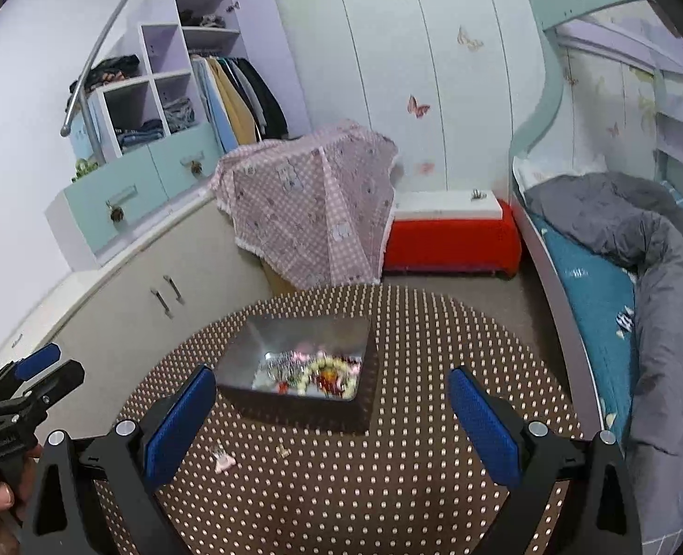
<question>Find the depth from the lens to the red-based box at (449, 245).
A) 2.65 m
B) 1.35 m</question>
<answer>B) 1.35 m</answer>
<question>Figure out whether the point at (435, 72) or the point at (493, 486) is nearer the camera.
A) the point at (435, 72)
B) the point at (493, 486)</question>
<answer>B) the point at (493, 486)</answer>
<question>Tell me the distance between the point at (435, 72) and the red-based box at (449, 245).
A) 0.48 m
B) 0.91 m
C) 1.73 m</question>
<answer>B) 0.91 m</answer>
